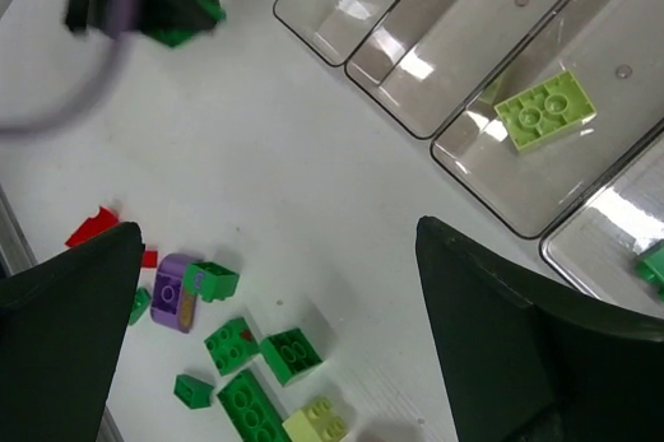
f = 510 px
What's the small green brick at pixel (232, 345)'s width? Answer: 0.036 meters.
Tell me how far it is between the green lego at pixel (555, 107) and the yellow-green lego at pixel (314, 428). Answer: 0.256 meters.
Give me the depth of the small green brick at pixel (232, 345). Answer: 0.385 meters.
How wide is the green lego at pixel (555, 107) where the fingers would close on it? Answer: 0.033 meters.
